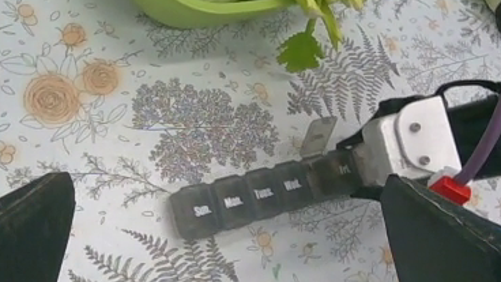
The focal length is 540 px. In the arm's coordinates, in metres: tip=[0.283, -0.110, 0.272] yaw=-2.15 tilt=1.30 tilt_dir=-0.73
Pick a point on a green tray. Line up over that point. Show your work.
Green tray: pixel (164, 3)
Going straight down, the gripper lands at: (56, 275)
Error right in the picture: about 0.039 m
Error up in the picture: about 0.185 m
Picture right, in the arm's axes = (cos(yaw), sin(yaw)) = (cos(-2.15), sin(-2.15)) = (-0.547, -0.837)
Picture up, in the arm's axes = (-sin(yaw), cos(yaw)) = (0.837, -0.547)
Move = error right * picture right + error up * picture up = 0.039 * (-0.547, -0.837) + 0.185 * (0.837, -0.547) = (0.134, -0.134) m
Target = tip + move = (0.283, -0.110) + (0.134, -0.134) = (0.417, -0.244) m
Length of the move = sqrt(0.134^2 + (-0.134)^2) = 0.190 m
Lined up to begin with (within 0.02 m)? 0.190 >= 0.02, so no
